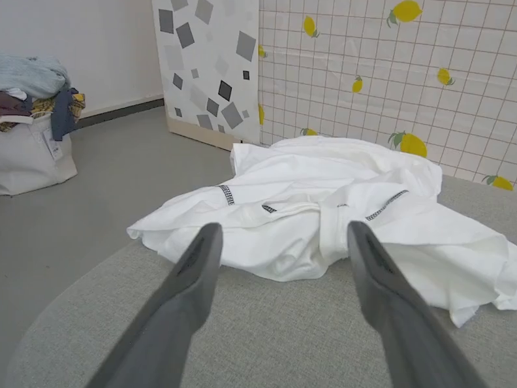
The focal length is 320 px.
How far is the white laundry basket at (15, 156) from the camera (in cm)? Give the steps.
Real span ≈ 26.8 cm
Opposite edges: (5, 116), (25, 191)
Span in the image = √((25 − 5)² + (191 − 116)²) = 78 px
Depth = focal length × real span ÷ span in the image = 320 × 26.8 ÷ 78 = 109.9 cm
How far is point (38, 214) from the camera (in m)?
1.03
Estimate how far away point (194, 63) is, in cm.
129.7
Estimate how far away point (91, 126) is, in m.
1.71
